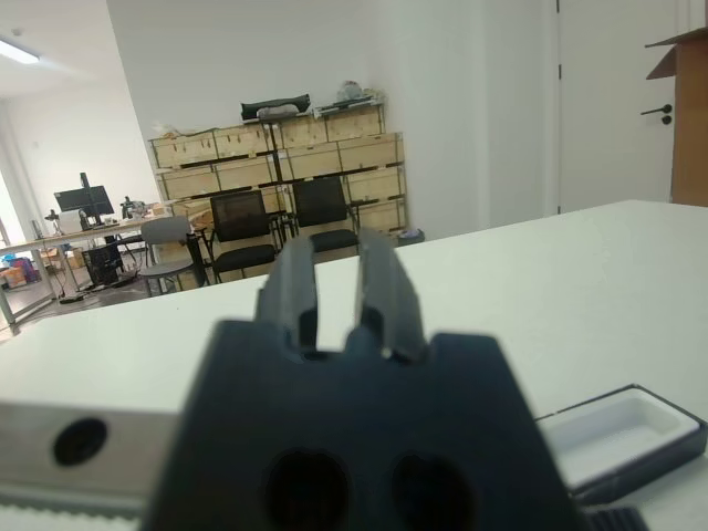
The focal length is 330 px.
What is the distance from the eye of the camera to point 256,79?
2856mm

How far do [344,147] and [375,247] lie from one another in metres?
2.94

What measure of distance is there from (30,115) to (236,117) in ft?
11.29

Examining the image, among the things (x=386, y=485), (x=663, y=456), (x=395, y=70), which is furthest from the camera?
(x=395, y=70)

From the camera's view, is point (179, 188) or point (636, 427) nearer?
point (636, 427)

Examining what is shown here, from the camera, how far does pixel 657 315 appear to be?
1.060 feet

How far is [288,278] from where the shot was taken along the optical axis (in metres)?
0.09

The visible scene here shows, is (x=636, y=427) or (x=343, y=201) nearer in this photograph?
(x=636, y=427)

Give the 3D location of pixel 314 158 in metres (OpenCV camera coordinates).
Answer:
(-0.177, -0.965, 2.902)

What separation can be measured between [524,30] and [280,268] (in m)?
3.10

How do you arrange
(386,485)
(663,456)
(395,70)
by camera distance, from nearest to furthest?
(386,485) < (663,456) < (395,70)

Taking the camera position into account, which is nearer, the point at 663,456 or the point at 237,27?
the point at 663,456

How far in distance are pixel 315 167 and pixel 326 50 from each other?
39.87 inches

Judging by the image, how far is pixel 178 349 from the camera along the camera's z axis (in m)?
0.42

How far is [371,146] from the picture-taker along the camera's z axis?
2821 millimetres

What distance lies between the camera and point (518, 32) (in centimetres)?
230.1

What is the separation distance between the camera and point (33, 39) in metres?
3.26

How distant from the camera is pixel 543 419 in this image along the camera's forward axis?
20.6 centimetres

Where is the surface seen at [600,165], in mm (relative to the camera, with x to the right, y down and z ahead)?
(1783, -684, 2172)

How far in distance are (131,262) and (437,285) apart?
474.3cm

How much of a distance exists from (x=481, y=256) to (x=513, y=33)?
2587 millimetres

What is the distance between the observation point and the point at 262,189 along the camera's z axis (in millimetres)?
2911

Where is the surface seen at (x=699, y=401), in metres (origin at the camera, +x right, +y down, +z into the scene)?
(0.255, 0.094, 0.216)
